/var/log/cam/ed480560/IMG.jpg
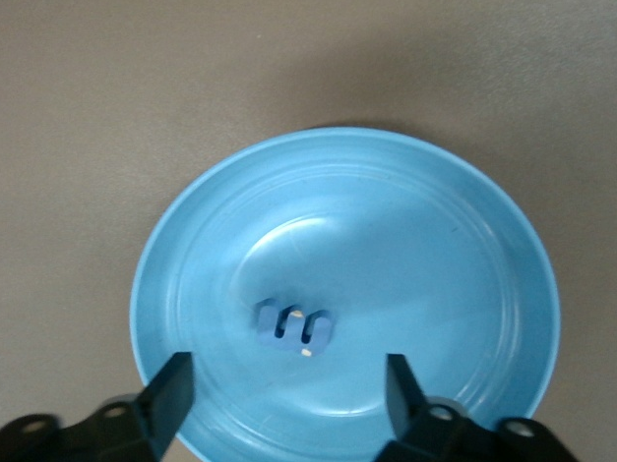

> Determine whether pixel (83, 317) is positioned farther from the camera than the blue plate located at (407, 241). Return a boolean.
True
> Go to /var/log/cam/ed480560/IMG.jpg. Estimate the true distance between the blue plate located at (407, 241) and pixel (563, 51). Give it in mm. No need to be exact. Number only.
106
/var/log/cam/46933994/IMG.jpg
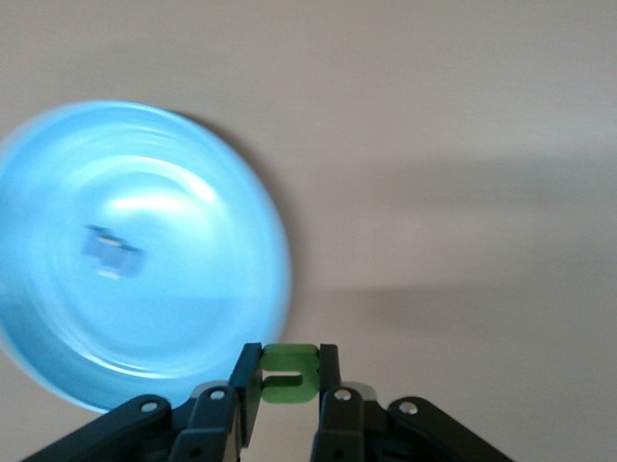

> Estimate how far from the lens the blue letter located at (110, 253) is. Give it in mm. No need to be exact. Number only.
247
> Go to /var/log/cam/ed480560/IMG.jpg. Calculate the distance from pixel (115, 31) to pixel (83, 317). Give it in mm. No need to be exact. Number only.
149
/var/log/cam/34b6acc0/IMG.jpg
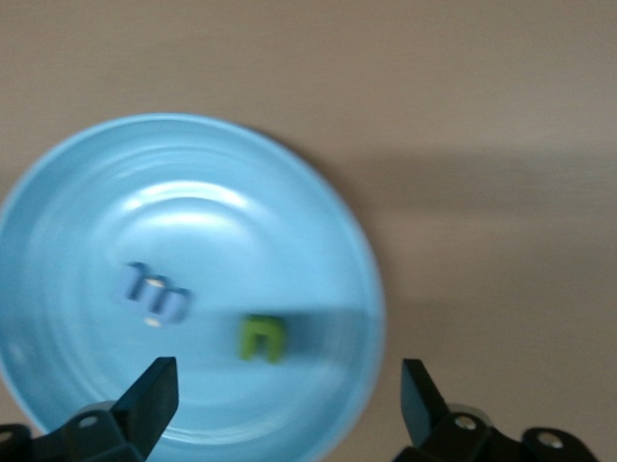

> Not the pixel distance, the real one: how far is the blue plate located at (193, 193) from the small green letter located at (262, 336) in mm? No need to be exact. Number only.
84
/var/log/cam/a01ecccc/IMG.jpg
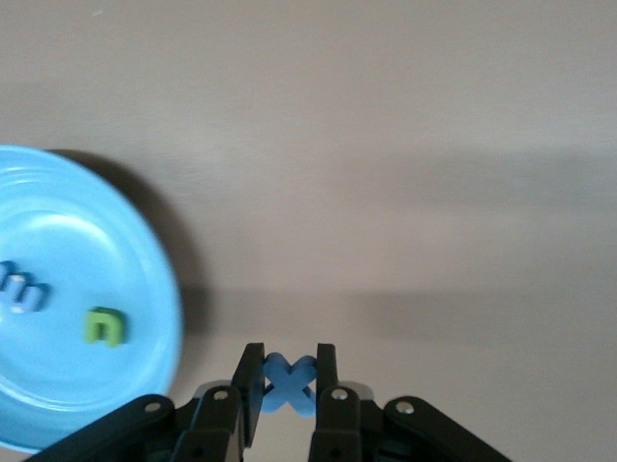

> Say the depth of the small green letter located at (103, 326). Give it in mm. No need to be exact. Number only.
250
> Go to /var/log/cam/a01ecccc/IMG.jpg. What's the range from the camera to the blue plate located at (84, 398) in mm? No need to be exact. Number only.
260
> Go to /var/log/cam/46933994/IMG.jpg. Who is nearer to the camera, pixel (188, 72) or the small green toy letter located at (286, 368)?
small green toy letter located at (286, 368)
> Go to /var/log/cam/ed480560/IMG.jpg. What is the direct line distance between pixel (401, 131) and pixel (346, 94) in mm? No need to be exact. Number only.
30
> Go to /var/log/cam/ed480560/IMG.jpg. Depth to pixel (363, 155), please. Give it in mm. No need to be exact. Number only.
165
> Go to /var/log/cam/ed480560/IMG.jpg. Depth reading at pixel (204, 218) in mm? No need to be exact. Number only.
180
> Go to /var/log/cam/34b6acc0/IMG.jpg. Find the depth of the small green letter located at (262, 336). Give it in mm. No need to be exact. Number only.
205
